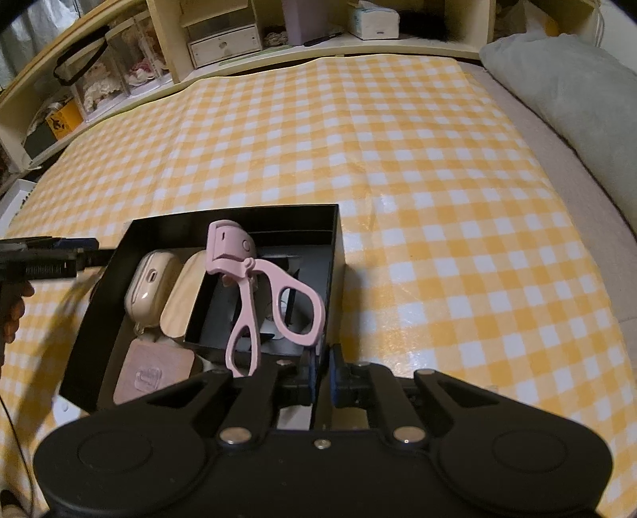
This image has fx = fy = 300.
Seen from the camera, the box at <235, 210> lies at a depth of eight inches.
Of the two, the smaller black inner tray at <207, 314> and the pink eyelash curler at <246, 297>, the one nearest the camera is the pink eyelash curler.
Between the surface at <386, 67> and the beige earbud case at <149, 287>, the object deeper in the scene is the surface at <386, 67>.
In camera coordinates, the pinkish square compact at <159, 372> has a depth of seven inches.
Between the surface at <240, 185> and the surface at <311, 113>, the lens is nearest to the surface at <240, 185>.
The surface at <327, 179> sits twelve inches from the camera.
